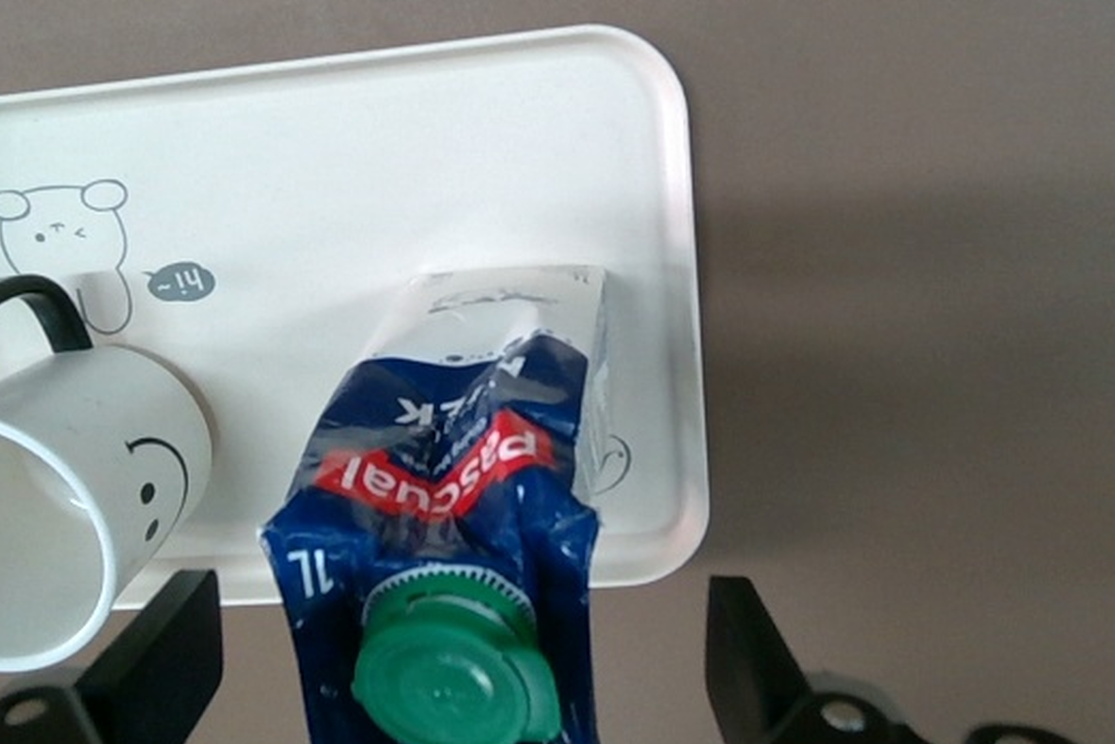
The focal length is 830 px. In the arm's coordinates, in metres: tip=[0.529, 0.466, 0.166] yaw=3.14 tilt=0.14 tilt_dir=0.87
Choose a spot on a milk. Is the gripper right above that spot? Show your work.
Milk: pixel (449, 509)
Going straight down, the gripper lands at: (472, 597)
Error right in the image ≈ -0.003 m
Error up in the image ≈ 0.019 m
Image right, in the arm's axes = (cos(yaw), sin(yaw)) = (cos(3.14), sin(3.14)) = (-1.000, 0.002)
Image up, in the arm's axes = (-sin(yaw), cos(yaw)) = (-0.002, -1.000)
Move = error right × image right + error up × image up = -0.003 × (-1.000, 0.002) + 0.019 × (-0.002, -1.000) = (0.003, -0.019) m
Target = tip + move = (0.529, 0.466) + (0.003, -0.019) = (0.532, 0.447) m
Length of the move = √(0.003² + (-0.019)²) = 0.019 m
Lined up (within 0.02 m)? 0.019 < 0.02, so yes
